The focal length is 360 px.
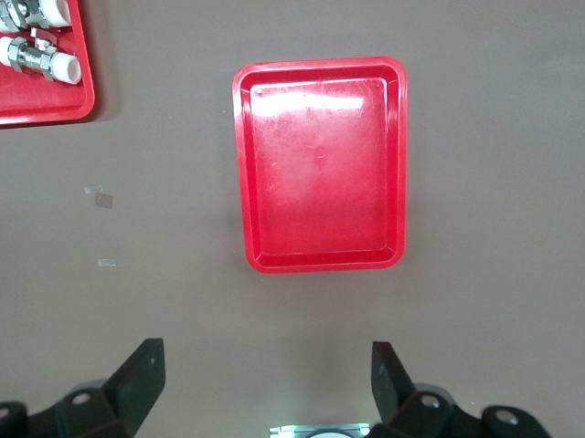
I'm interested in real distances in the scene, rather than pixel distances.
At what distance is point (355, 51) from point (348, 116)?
9.8cm

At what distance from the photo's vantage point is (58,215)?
1.992 feet

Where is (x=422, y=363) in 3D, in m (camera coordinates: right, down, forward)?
(0.241, 0.270, 0.663)

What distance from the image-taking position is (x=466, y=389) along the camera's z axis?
674 millimetres

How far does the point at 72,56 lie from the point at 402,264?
2.036ft

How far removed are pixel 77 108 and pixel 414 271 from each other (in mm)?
620

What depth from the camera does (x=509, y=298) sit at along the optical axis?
633 mm

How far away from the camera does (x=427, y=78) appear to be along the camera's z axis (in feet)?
1.820

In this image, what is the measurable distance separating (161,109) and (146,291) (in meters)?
0.321

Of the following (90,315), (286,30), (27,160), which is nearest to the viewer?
(286,30)

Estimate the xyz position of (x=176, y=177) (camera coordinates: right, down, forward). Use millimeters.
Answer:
(-198, -72, 592)

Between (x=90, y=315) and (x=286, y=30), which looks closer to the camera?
(x=286, y=30)

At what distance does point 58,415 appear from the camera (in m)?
0.099

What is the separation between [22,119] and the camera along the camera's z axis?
0.553 meters

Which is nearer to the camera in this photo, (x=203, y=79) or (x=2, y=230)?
(x=203, y=79)

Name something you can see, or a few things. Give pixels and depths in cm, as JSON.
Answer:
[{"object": "plain red tray", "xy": [319, 164], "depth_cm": 58.4}]

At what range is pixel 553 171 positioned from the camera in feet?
1.915

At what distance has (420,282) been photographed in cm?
62.8
